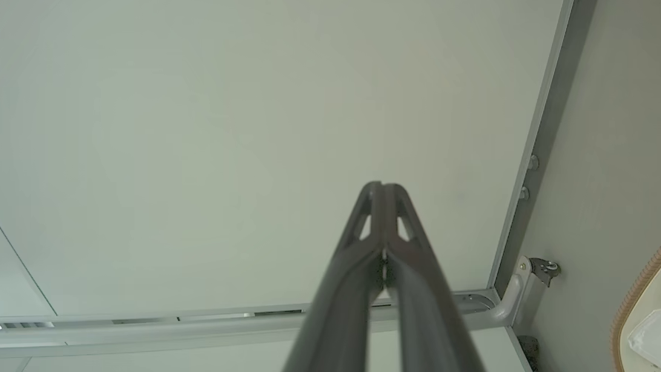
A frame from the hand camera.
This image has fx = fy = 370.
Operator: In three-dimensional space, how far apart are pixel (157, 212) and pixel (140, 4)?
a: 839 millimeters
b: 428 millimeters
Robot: b
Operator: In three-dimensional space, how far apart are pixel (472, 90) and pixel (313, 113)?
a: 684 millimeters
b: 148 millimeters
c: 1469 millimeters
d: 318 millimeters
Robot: d
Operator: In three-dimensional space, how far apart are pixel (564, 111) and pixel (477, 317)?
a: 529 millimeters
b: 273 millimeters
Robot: a
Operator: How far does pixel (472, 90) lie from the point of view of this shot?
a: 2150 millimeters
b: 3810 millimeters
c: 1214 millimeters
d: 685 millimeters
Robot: d
